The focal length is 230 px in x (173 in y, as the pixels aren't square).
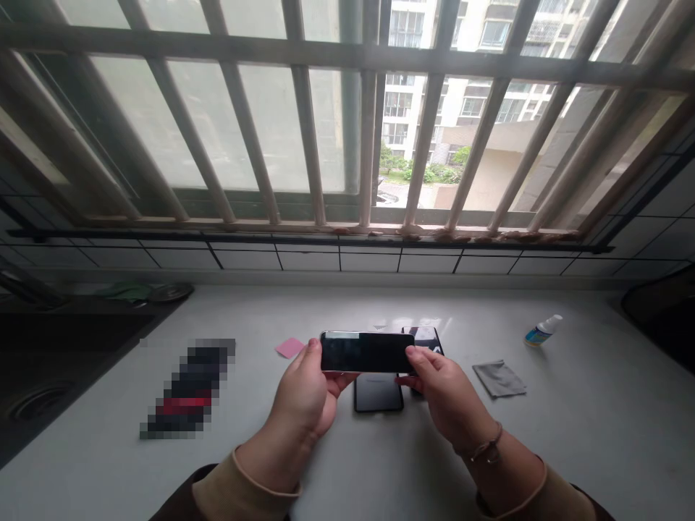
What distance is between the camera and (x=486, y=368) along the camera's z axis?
1.290 feet

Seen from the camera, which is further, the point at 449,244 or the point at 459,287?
the point at 459,287

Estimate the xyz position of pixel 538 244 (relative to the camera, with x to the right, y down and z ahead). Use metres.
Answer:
(0.464, -0.050, 0.512)

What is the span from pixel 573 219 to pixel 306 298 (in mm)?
719

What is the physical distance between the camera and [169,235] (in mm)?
582

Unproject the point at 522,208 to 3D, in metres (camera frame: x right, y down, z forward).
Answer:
(0.573, -0.230, 0.698)

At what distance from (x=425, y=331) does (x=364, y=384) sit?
17.9cm

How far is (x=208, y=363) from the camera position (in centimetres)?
42.7

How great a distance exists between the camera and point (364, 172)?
0.45m

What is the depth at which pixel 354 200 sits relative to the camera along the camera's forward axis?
486 mm

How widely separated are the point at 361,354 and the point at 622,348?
0.58 metres

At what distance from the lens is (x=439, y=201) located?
5447 millimetres

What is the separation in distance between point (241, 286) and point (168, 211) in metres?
0.27

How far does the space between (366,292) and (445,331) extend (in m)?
0.23

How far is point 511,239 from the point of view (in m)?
0.51

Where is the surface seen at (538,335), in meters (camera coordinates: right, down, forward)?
(0.375, 0.198, 0.412)

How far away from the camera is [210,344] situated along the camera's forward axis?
43.4cm

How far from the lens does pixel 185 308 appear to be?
626 mm

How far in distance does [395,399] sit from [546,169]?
831 millimetres
